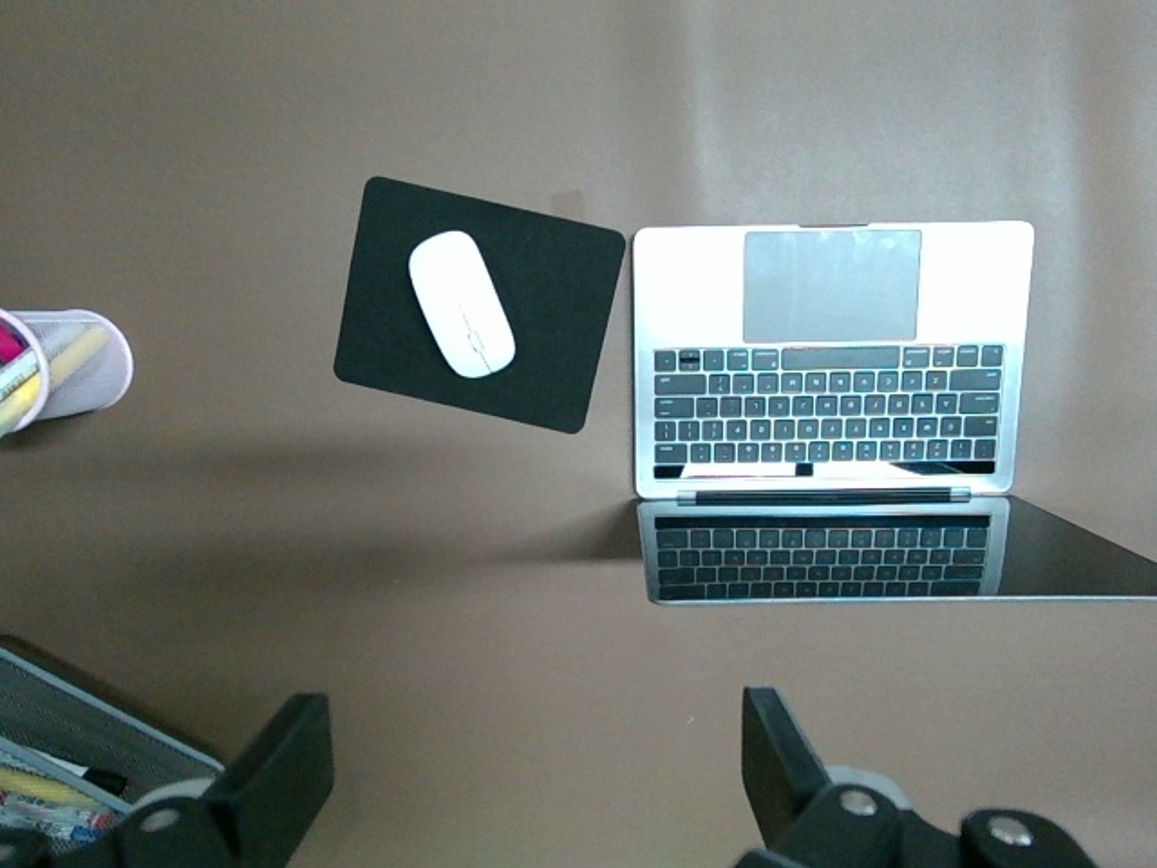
Give me the width of the keyboard at (742, 405), please. Report lengths in cm.
=> approximately 8.8 centimeters
What would the keyboard at (742, 405) measure tip to tip in cm?
=> approximately 27.0 centimeters
